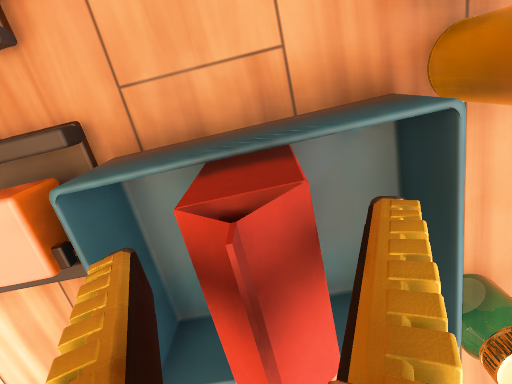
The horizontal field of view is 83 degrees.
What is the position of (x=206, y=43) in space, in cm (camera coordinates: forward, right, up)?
(21.4, -3.6, 10.9)

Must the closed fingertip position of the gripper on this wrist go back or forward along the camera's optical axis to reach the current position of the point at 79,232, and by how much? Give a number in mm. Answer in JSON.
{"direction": "forward", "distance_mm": 49}

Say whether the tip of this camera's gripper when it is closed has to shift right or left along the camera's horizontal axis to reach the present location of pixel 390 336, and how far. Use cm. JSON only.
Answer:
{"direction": "right", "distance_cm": 3.0}

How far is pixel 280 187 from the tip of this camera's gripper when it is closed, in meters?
0.036

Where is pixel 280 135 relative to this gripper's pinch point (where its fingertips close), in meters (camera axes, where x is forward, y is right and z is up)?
(0.025, 0.015, 0.059)

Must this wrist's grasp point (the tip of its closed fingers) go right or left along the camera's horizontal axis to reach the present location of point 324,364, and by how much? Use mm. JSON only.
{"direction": "right", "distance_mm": 35}

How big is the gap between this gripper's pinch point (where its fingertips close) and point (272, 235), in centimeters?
3.1

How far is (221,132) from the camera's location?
0.237 meters

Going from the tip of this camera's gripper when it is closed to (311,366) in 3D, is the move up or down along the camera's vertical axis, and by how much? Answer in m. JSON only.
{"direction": "down", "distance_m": 0.055}

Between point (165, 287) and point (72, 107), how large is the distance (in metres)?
0.179

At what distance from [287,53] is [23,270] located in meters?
0.237

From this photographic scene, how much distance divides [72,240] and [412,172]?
23.9 cm

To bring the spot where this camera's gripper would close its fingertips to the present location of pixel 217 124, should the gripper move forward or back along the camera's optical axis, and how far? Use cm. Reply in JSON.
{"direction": "forward", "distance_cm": 9.7}

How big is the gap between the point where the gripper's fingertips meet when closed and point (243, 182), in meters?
0.032

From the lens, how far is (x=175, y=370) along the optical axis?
0.801 feet

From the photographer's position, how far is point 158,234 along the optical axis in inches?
10.44

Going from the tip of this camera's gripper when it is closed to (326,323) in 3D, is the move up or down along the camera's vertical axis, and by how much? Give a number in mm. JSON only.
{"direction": "down", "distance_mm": 36}

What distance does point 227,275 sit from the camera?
11.4 cm

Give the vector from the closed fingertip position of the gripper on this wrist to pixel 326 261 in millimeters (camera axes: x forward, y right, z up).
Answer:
(135, 67, -38)

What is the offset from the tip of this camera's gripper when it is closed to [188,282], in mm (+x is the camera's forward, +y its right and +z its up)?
(145, -65, -61)
